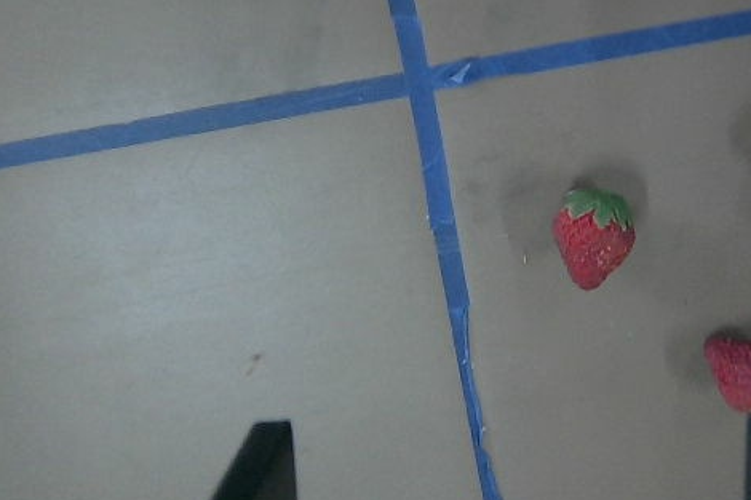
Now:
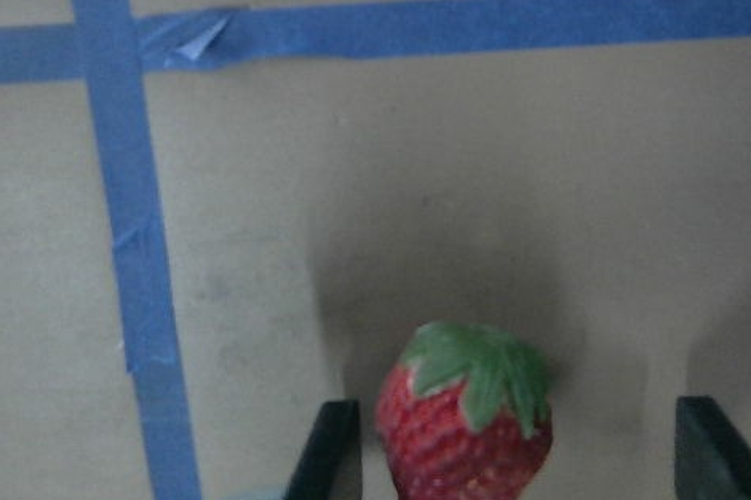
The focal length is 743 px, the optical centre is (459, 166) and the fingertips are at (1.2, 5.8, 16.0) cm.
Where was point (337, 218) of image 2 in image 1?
[525, 147]
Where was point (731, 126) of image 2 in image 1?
[707, 84]
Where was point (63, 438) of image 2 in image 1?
[400, 263]
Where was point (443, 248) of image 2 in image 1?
[575, 155]
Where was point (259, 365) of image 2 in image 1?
[492, 220]
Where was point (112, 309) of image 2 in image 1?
[423, 200]
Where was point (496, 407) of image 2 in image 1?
[609, 218]
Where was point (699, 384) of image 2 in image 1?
[704, 209]
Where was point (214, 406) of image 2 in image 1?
[472, 243]
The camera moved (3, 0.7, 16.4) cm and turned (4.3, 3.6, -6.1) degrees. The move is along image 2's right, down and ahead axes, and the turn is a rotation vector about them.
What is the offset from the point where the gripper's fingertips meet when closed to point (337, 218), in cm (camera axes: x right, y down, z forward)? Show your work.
In image 1: (525, 147)
Lens distortion: small
Corrected for the turn = (525, 147) rotated by (-4.3, -3.6, 6.1) degrees = (477, 207)
Disparity in x = 477 − 337 = 140 px
Pixels from centre = 477 − 459 = 18 px
Depth = (focal length × move right − pixels from centre × move ahead) ÷ disparity = (743 × 3 − 18 × 16.4) ÷ 140 = (2229 − 295.2) ÷ 140 = 1933.8 ÷ 140 = 13.8 cm
Right of the camera = (x − centre x) × depth ÷ focal length = (337 − 459) × 13.8 ÷ 743 = -2.3 cm
Down from the camera = (y − centre y) × depth ÷ focal length = (218 − 166) × 13.8 ÷ 743 = 1.0 cm
From the fingertips = (right, down, depth) − fingertips = (-2.3, 1.0, 13.8) − (1.2, 5.8, 16.0) = (-3.5, -4.8, -2.2) cm
Would closing now pinch that exact spot? no
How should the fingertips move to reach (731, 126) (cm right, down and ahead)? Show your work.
In image 1: (707, 84)
Lens distortion: small
Corrected for the turn = (707, 84) rotated by (-4.3, -3.6, 6.1) degrees = (659, 165)
Disparity in x = 659 − 731 = -72 px
Pixels from centre = 659 − 459 = 200 px
Depth = (focal length × move right − pixels from centre × move ahead) ÷ disparity = (743 × 3 − 200 × 16.4) ÷ (-72) = (2229 − 3280) ÷ (-72) = -1051 ÷ (-72) = 14.6 cm
Right of the camera = (x − centre x) × depth ÷ focal length = (731 − 459) × 14.6 ÷ 743 = 5.3 cm
Down from the camera = (y − centre y) × depth ÷ focal length = (126 − 166) × 14.6 ÷ 743 = -0.8 cm
From the fingertips = (right, down, depth) − fingertips = (5.3, -0.8, 14.6) − (1.2, 5.8, 16.0) = (4.1, -6.6, -1.4) cm
Would closing now pinch that exact spot? no
